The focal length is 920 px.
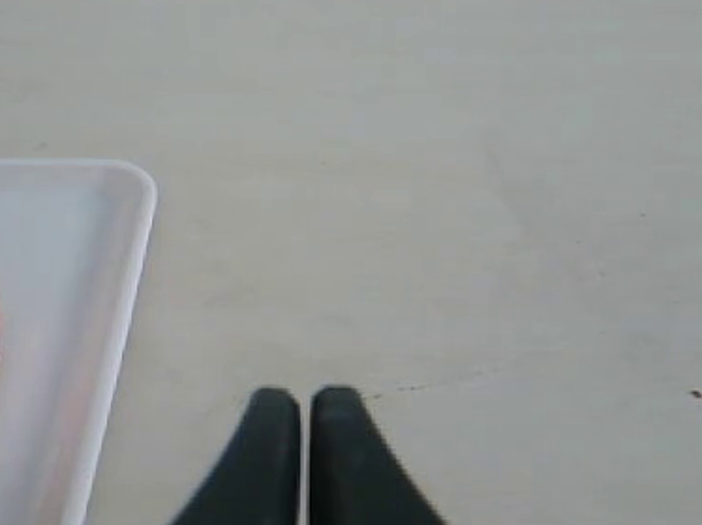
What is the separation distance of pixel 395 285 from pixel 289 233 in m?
0.06

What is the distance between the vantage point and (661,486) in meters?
0.33

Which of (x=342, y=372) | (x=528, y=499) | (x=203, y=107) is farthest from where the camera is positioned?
(x=203, y=107)

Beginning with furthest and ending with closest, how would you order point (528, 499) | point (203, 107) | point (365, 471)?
point (203, 107) > point (528, 499) > point (365, 471)

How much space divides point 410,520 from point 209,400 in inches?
10.73

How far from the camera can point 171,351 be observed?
369 mm

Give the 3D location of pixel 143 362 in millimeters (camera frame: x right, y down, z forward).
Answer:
(-81, 39, 364)

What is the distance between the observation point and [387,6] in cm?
62.9

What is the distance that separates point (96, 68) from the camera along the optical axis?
54.6 cm

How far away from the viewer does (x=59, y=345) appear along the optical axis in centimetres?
36.9

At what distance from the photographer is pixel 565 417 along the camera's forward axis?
0.35 metres

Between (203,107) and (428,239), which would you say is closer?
(428,239)

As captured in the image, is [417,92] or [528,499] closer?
[528,499]

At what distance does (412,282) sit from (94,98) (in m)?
0.23

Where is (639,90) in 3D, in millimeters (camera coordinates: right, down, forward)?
(169, -101, 548)

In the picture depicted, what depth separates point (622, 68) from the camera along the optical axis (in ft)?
1.87

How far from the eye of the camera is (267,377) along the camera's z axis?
1.185ft

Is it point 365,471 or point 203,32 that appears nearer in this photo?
point 365,471

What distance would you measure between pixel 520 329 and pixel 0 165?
264mm

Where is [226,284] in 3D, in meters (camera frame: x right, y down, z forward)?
(-0.054, 0.009, 0.402)

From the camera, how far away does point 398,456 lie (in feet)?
1.10

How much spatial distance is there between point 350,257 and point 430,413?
0.309 feet

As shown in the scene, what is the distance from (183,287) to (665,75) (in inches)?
13.18
